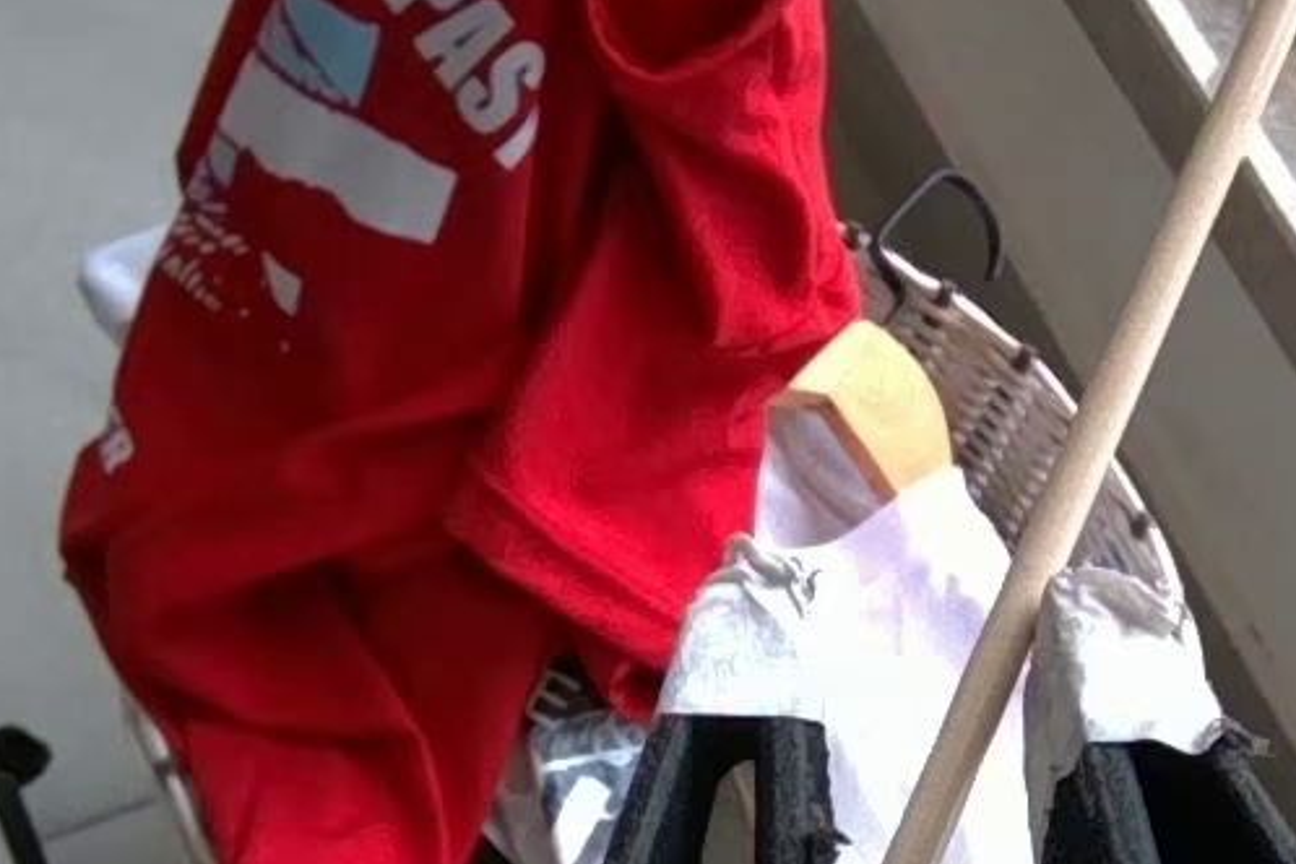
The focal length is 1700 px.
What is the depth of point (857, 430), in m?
0.60
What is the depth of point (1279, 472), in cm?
86.5
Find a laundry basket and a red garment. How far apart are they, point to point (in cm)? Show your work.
Laundry basket: at (1000, 394), depth ≈ 65.2 cm
Red garment: at (503, 282), depth ≈ 44.8 cm
Offset in the image plane ≈ 15.7 cm
Depth offset = 65.2 − 44.8 = 20.4 cm
Total distance = √(offset in the image plane² + depth offset²) = √(15.7² + 20.4²) = 25.7 cm
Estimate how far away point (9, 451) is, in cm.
89.3
